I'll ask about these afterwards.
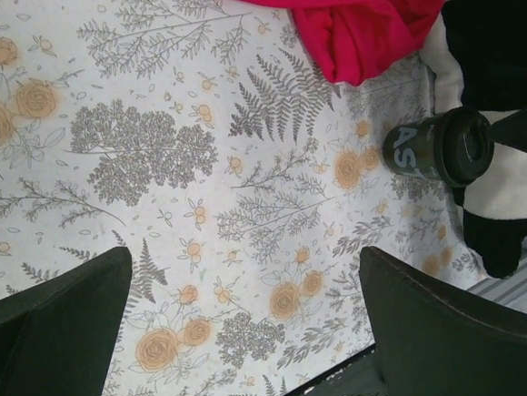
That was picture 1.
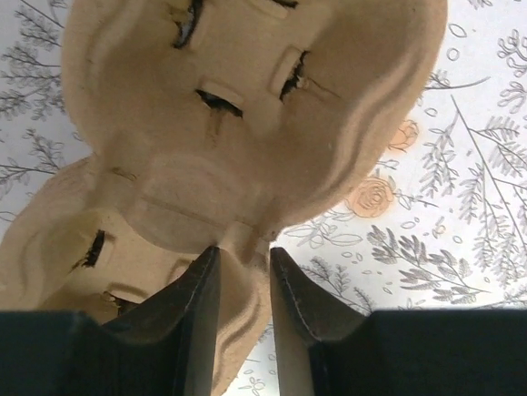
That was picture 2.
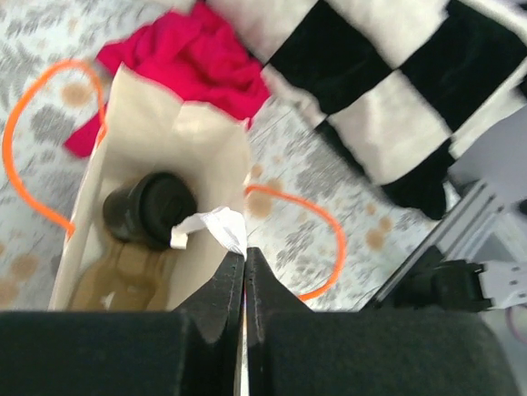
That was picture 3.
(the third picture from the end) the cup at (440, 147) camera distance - 41.9cm.
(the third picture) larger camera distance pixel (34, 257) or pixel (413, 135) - Pixel (413, 135).
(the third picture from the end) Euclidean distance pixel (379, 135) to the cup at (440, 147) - 9.7cm.
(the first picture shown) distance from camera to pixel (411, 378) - 10.3cm.
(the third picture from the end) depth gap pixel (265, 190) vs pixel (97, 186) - 9.1cm.
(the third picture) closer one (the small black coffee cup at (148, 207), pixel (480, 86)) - The small black coffee cup at (148, 207).
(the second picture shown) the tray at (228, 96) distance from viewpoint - 14.2cm.
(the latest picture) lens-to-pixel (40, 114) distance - 53.1cm.
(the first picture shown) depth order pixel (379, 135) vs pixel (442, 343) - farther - Pixel (379, 135).
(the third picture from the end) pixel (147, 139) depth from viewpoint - 34.4cm.
